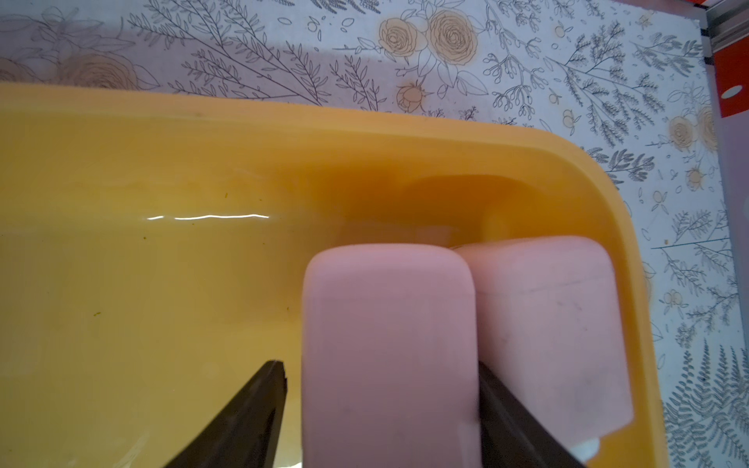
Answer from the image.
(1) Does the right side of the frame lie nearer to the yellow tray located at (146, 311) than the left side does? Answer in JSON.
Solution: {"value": "no"}
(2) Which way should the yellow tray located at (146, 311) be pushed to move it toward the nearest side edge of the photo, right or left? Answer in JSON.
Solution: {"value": "left"}
